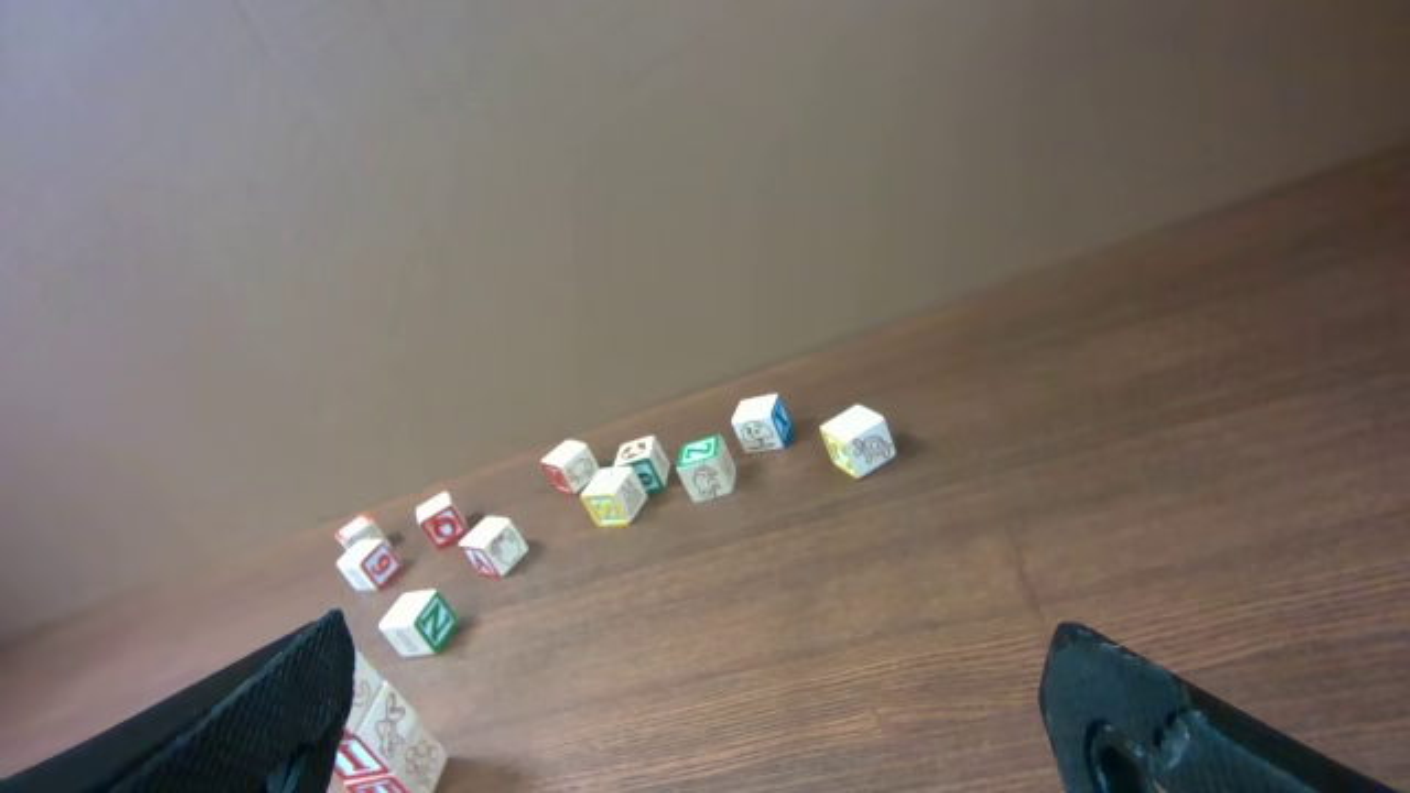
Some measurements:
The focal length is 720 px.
Along the camera's viewing axis, the top cube located at column 761, row 419 is 49.7 cm out.
To grasp the top cube located at column 761, row 419, the gripper must open about 3.9 cm.
